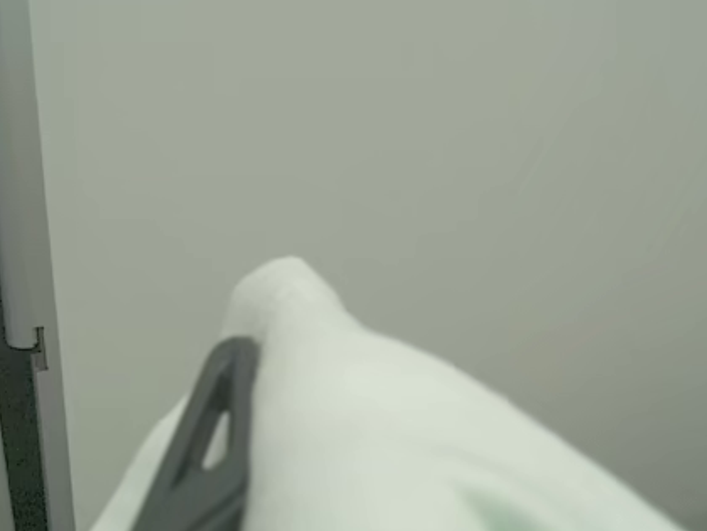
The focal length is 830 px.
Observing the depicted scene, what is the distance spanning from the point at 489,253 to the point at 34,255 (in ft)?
1.268

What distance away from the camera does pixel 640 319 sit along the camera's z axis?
0.868 m

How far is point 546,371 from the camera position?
2.710 feet

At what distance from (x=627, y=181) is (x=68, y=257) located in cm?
51.1

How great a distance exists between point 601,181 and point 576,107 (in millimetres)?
82

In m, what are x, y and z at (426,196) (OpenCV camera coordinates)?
(0.057, -0.056, 0.684)

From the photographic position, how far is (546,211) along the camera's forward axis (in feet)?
2.473

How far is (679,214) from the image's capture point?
84.3 cm

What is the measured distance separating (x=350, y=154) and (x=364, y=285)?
4.40 inches

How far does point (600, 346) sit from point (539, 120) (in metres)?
0.264

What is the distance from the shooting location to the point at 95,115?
1.749 feet

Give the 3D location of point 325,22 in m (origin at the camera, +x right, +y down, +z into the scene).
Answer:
(-0.021, -0.170, 0.591)

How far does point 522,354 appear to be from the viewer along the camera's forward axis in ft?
2.633

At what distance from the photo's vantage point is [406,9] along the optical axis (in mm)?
617

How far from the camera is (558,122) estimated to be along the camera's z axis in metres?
0.725

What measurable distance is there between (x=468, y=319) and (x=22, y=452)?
39.5 cm

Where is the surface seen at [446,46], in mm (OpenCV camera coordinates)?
(69, -166, 646)

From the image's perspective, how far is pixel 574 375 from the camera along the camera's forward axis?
2.782 ft
